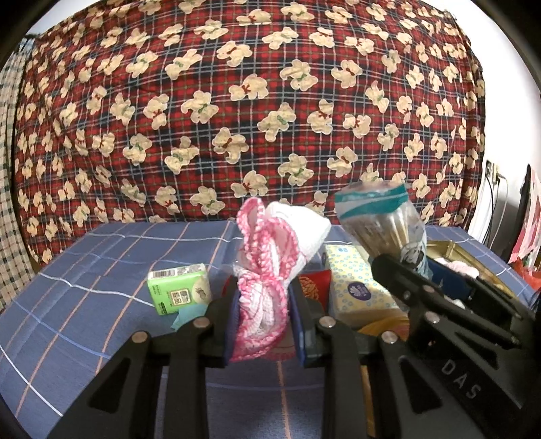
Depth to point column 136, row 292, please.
~23.0 cm

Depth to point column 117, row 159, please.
~36.3 cm

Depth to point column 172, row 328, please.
~18.7 cm

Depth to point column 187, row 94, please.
~32.5 cm

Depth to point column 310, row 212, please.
~11.9 cm

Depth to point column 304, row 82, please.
~33.1 cm

